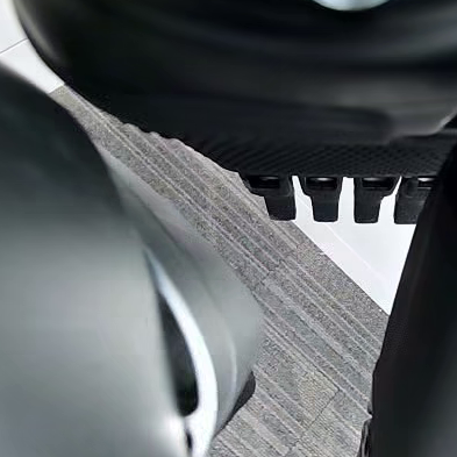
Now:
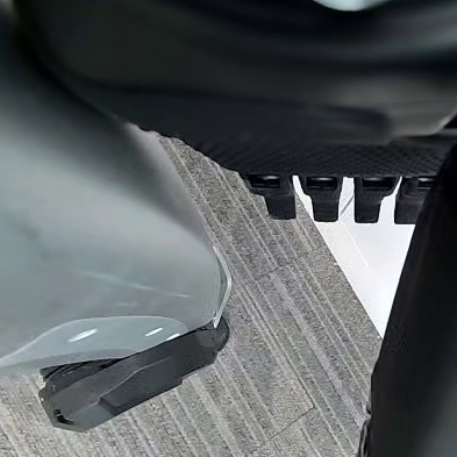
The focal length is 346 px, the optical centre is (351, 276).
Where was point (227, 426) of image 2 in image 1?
[265, 428]
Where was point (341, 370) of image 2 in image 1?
[354, 350]
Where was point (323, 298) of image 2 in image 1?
[320, 289]
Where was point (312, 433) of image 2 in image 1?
[343, 412]
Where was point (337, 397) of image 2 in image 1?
[357, 374]
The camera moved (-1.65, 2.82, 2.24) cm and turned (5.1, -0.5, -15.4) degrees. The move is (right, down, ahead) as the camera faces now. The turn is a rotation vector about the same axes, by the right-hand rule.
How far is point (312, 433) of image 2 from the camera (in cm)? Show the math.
In image 1: (343, 412)
Lens distortion: small
Corrected for the turn = (343, 412) rotated by (-5.1, 0.5, 15.4) degrees = (304, 441)
Parallax in x = 304 - 312 = -8 px, too small to triangulate
Depth by eye ≈ 61.5 cm
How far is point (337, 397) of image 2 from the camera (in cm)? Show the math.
In image 1: (357, 374)
Lens distortion: small
Corrected for the turn = (357, 374) rotated by (-5.1, 0.5, 15.4) degrees = (329, 406)
Parallax in y = 406 - 397 = 9 px, too small to triangulate
Depth by eye ≈ 63.7 cm
